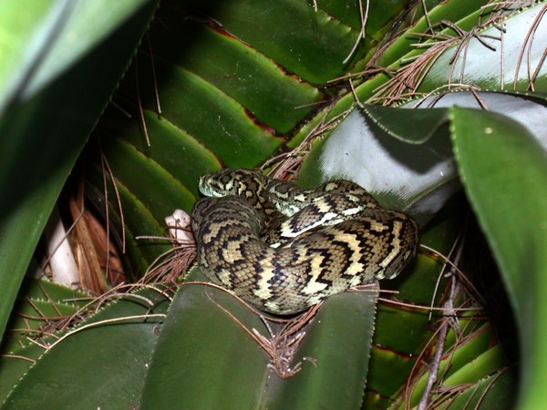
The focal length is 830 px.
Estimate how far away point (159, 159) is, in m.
1.045
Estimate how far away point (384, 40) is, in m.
0.987
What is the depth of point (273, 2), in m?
0.926
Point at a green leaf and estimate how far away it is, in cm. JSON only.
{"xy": [244, 364], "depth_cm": 75.5}
